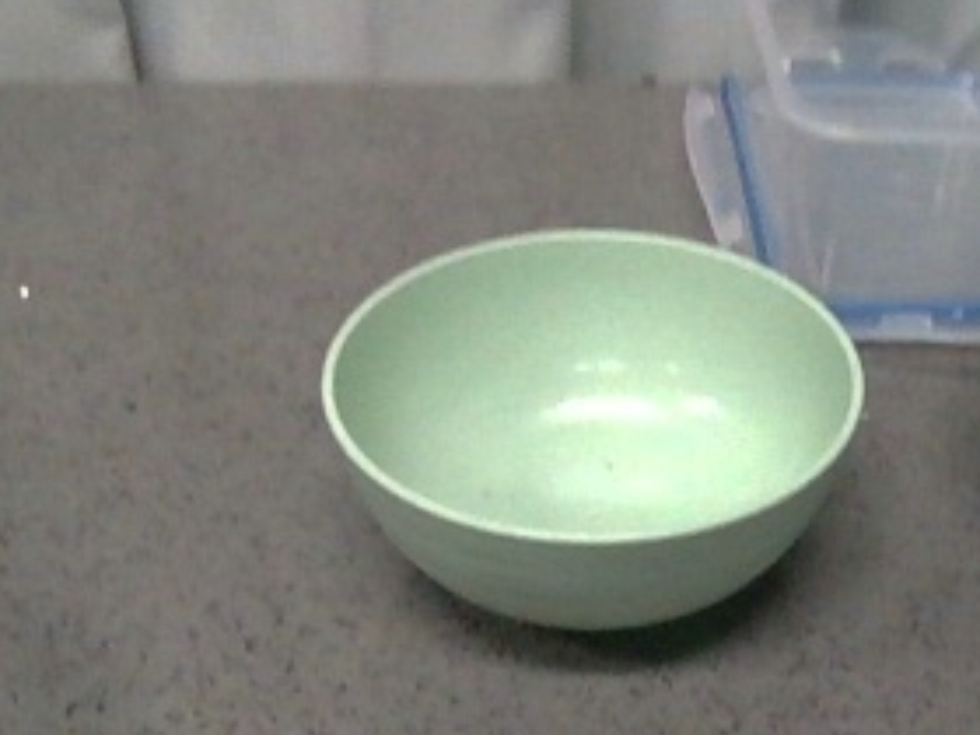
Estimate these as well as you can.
Is the width of the pale mint-green round plastic bowl @ [589, 421] above 20 cm? True or false? -> false
